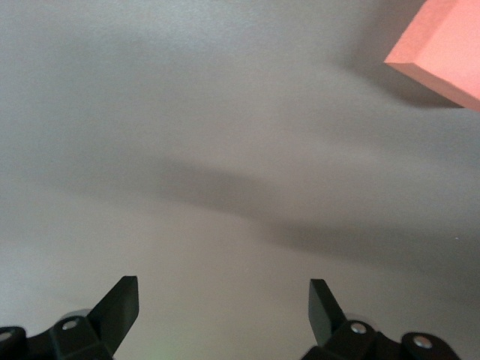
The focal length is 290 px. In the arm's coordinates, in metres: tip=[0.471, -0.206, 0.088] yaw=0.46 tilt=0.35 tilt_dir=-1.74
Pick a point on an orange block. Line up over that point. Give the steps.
Orange block: at (442, 47)
Going straight down, the gripper lands at: (253, 215)
Error right in the image ≈ 0.098 m
Error up in the image ≈ 0.126 m
Image right, in the arm's axes = (cos(yaw), sin(yaw)) = (cos(0.46), sin(0.46)) = (0.896, 0.444)
Image up, in the arm's axes = (-sin(yaw), cos(yaw)) = (-0.444, 0.896)
Move = error right × image right + error up × image up = 0.098 × (0.896, 0.444) + 0.126 × (-0.444, 0.896) = (0.032, 0.156) m
Target = tip + move = (0.471, -0.206) + (0.032, 0.156) = (0.503, -0.050) m
Length of the move = √(0.032² + 0.156²) = 0.159 m
Lined up to begin with (within 0.02 m)? 0.159 ≥ 0.02, so no
